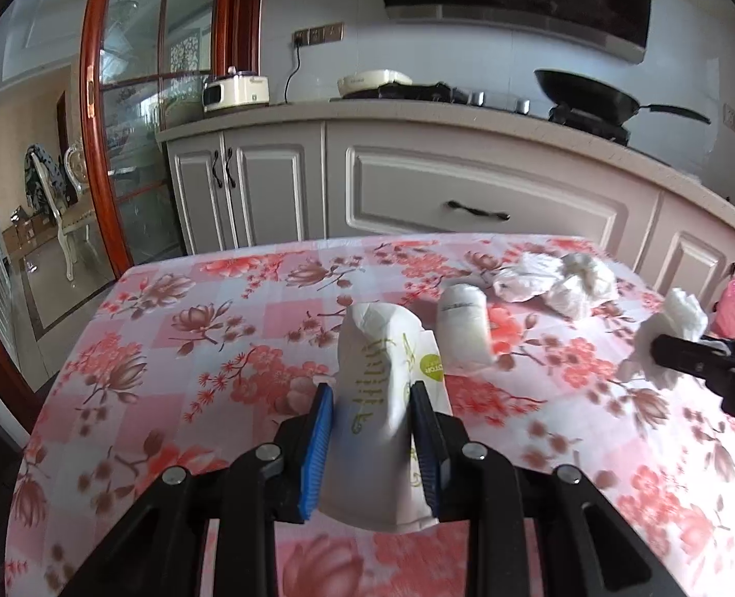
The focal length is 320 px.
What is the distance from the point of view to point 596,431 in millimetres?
177

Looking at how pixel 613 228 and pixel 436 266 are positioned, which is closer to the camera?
pixel 436 266

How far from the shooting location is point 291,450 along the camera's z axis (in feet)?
0.25

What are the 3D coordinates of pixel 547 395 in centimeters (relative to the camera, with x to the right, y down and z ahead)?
(14.0, 7.4, 21.0)

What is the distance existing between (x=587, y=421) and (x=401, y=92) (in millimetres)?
844

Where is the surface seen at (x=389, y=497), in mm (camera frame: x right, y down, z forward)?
(7, 66, 91)

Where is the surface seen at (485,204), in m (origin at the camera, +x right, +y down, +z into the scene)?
(0.240, -0.195, 0.601)

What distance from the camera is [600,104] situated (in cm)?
50.1

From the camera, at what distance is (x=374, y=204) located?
72.4 cm

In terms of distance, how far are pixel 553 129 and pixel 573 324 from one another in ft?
1.25

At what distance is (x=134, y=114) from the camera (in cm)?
90.7

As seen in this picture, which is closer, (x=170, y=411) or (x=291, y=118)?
(x=170, y=411)

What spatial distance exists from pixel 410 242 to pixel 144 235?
1356 mm

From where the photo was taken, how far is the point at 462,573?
11.2cm

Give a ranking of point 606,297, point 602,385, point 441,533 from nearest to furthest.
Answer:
point 441,533, point 602,385, point 606,297

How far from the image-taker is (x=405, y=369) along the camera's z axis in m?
0.11

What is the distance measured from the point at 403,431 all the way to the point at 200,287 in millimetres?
317

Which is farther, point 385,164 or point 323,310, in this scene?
point 385,164

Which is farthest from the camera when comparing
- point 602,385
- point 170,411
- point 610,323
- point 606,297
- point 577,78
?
point 577,78

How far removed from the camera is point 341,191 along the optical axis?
0.74 m

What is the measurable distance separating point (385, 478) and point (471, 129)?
612 mm

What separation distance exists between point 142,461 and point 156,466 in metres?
0.01

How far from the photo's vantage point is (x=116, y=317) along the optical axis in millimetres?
285
